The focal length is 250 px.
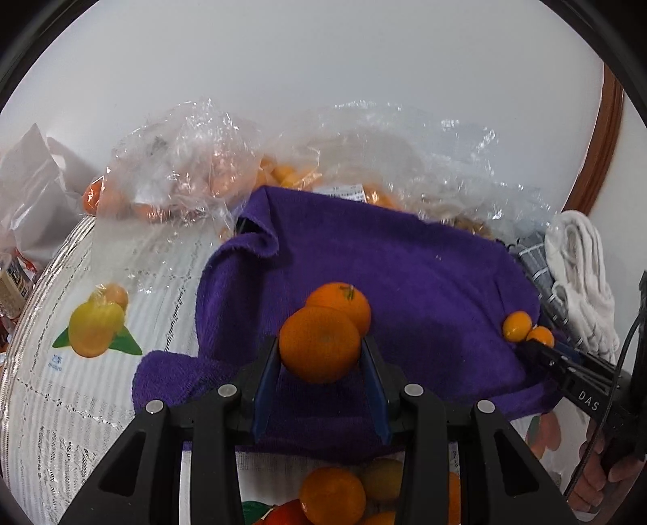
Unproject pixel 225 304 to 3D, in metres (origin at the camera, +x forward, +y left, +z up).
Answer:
(0.128, 0.051, -0.013)

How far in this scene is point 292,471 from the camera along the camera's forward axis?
10.3 centimetres

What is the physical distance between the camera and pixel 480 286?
240 millimetres

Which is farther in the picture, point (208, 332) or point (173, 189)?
point (173, 189)

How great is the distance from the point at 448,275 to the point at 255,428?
0.809 ft

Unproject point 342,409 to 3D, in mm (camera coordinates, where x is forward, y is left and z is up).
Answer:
(128, -13, -74)

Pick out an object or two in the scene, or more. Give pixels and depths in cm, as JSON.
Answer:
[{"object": "purple terry towel", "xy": [404, 275], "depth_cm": 23.0}, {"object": "round orange mandarin", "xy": [320, 343], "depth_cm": 10.5}, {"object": "small green stem", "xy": [349, 292], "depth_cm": 14.9}]

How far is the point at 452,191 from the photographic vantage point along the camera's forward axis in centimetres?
27.9

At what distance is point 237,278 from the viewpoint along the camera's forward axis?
0.146 m

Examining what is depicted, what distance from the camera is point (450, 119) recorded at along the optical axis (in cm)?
23.8

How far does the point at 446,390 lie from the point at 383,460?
7.7 cm

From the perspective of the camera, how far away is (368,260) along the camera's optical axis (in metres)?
0.231

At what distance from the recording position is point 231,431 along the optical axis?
0.062 m

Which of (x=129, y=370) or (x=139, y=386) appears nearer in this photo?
(x=139, y=386)

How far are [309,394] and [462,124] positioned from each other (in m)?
0.346

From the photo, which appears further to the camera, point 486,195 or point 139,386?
point 486,195

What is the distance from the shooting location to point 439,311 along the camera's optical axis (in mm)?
205

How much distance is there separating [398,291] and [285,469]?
0.167 metres
